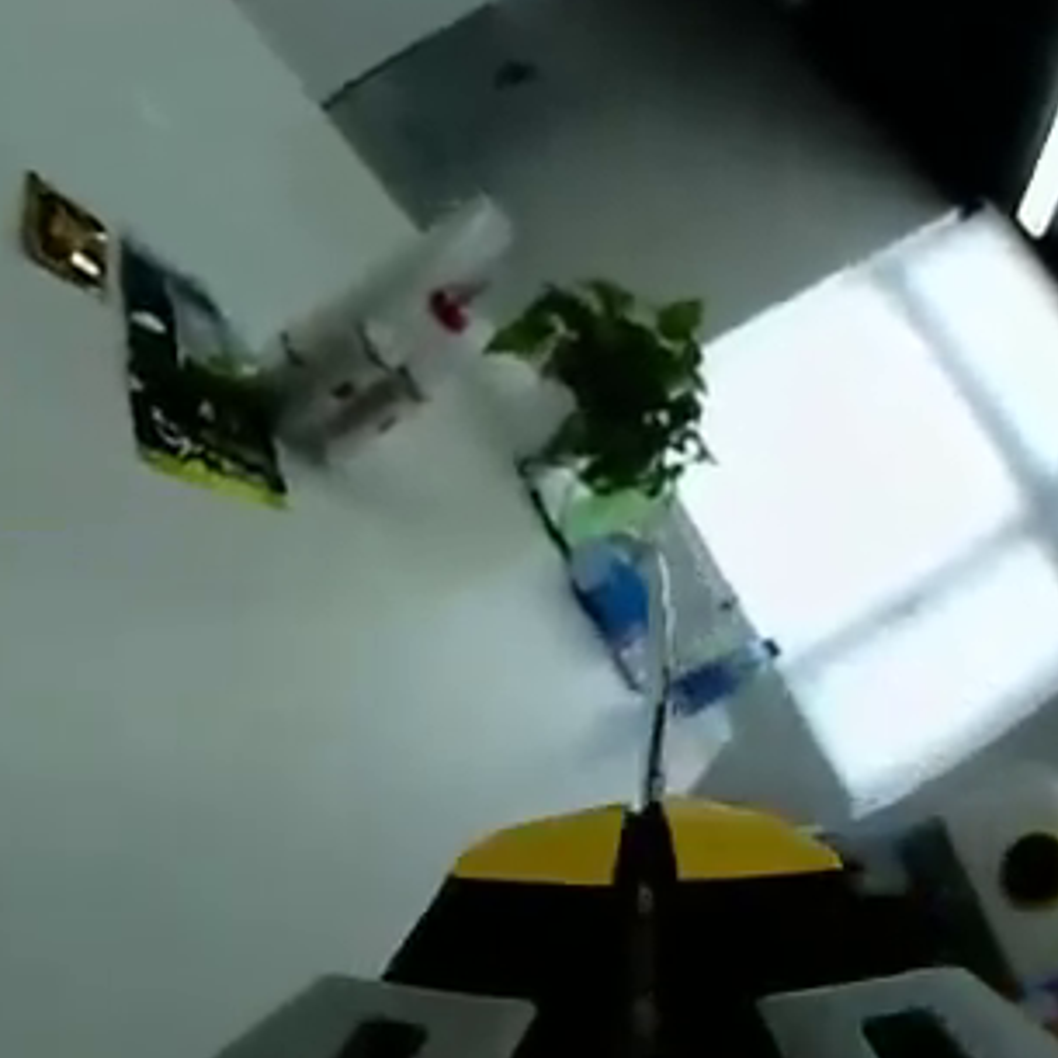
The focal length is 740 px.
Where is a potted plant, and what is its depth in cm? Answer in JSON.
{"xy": [626, 355], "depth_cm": 115.4}
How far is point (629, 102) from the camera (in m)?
3.023
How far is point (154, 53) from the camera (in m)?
0.452
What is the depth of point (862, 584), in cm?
241.7
